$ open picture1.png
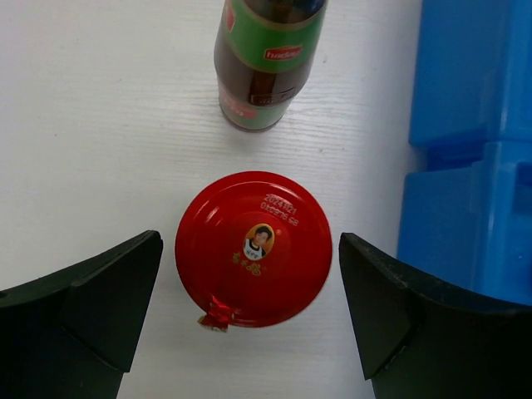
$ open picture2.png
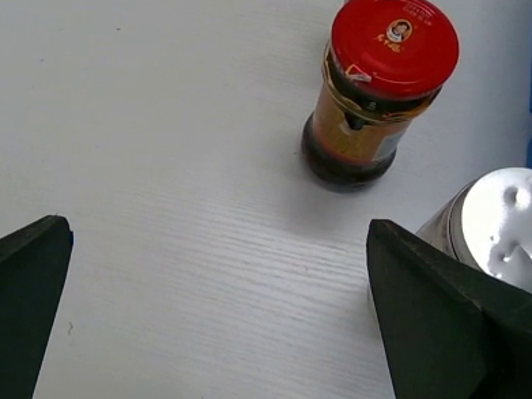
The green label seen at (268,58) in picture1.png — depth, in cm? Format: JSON {"value_cm": 12.8}
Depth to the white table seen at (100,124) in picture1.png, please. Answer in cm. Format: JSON {"value_cm": 25.4}
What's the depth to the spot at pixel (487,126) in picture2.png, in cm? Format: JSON {"value_cm": 41.3}
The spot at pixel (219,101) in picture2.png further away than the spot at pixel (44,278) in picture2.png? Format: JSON {"value": true}
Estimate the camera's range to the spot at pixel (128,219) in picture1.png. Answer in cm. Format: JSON {"value_cm": 25.9}
